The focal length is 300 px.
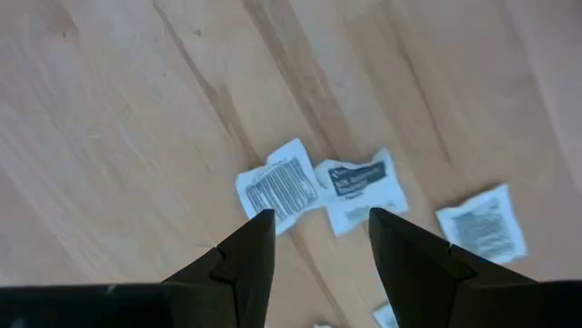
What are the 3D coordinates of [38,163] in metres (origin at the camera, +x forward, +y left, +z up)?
(0.188, 0.164, 0.002)

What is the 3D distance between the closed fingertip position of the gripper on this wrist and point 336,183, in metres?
0.084

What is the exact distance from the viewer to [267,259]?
0.087m

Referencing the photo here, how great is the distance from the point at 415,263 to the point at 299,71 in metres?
0.137

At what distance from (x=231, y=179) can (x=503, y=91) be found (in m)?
0.181

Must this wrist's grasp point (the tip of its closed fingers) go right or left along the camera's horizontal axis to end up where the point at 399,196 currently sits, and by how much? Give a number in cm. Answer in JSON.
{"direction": "right", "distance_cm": 6.0}

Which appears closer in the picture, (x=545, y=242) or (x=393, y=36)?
(x=393, y=36)

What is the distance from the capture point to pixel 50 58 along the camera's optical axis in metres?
0.175

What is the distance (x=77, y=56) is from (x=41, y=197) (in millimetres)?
95

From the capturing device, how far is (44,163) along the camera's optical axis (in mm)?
188

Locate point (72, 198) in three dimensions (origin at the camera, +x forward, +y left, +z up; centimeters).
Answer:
(19.3, 14.6, -2.1)

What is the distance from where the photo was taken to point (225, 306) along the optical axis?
5.4cm

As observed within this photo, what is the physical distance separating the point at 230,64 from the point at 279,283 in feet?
0.490

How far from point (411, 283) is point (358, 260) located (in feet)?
0.441

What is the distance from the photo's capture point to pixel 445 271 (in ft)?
0.199

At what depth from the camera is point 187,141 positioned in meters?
0.187

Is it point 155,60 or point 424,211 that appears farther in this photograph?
point 424,211

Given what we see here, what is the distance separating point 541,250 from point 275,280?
0.188 metres

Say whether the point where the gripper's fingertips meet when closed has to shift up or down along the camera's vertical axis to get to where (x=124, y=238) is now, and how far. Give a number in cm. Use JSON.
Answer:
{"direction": "down", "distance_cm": 2.9}

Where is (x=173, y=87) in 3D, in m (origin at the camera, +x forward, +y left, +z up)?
(0.179, 0.073, 0.049)

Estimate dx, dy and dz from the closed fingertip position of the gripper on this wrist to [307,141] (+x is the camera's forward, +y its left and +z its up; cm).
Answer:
(7.7, 0.1, 3.5)

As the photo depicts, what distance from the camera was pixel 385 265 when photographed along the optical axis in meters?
0.091

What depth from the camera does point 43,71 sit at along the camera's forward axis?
0.177 meters

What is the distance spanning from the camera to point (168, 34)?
174mm
